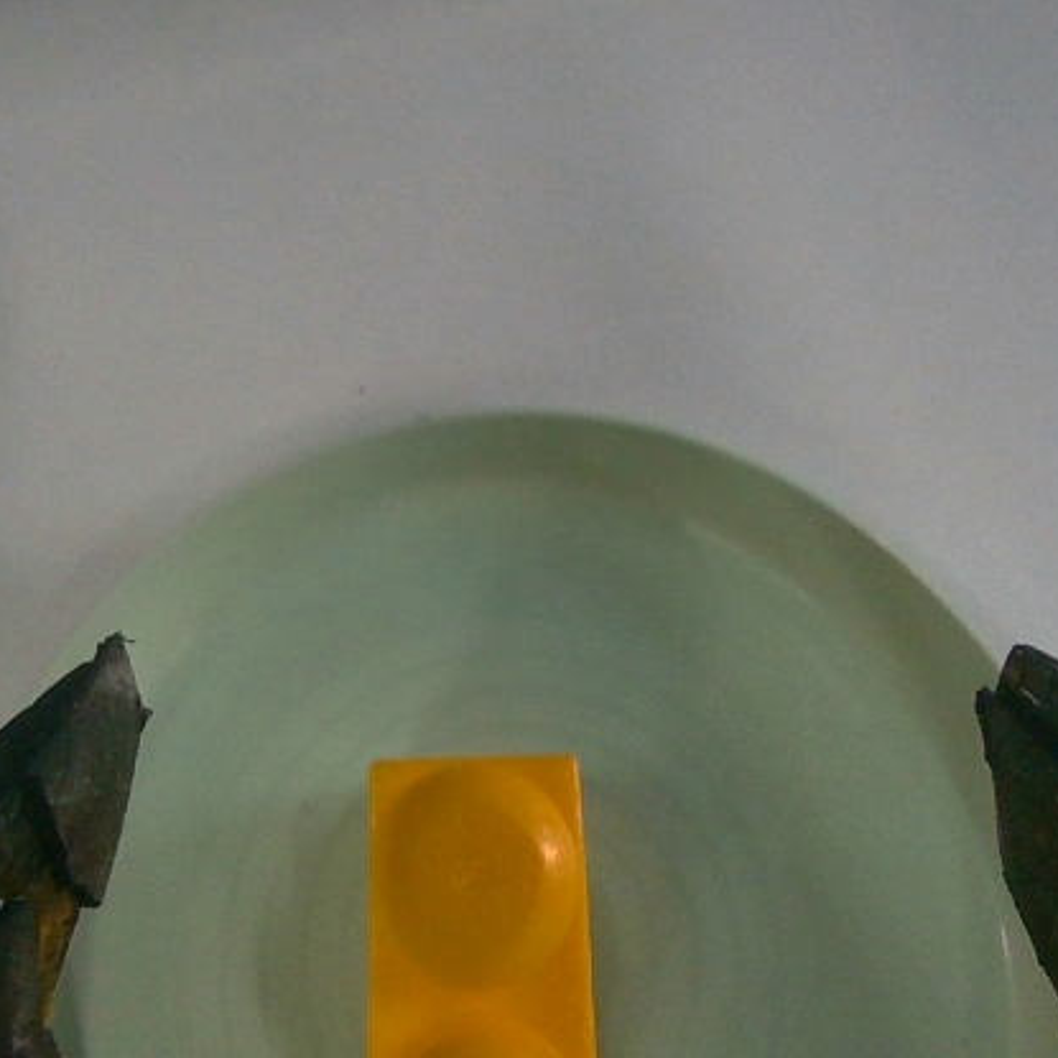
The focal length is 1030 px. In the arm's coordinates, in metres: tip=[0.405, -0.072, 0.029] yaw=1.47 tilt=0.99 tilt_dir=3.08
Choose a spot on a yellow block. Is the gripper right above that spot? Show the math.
Yellow block: at (483, 896)
Going straight down, the gripper lands at: (554, 756)
Error right in the image ≈ -0.011 m
Error up in the image ≈ -0.015 m
Image right, in the arm's axes = (cos(yaw), sin(yaw)) = (cos(1.47), sin(1.47)) = (0.101, 0.995)
Image up, in the arm's axes = (-sin(yaw), cos(yaw)) = (-0.995, 0.101)
Move = error right × image right + error up × image up = -0.011 × (0.101, 0.995) + (-0.015) × (-0.995, 0.101) = (0.014, -0.012) m
Goal = tip + move = (0.405, -0.072) + (0.014, -0.012) = (0.419, -0.084) m
Distance to move = √(0.014² + (-0.012)²) = 0.018 m
Lined up (within 0.02 m)? 0.018 < 0.02, so yes
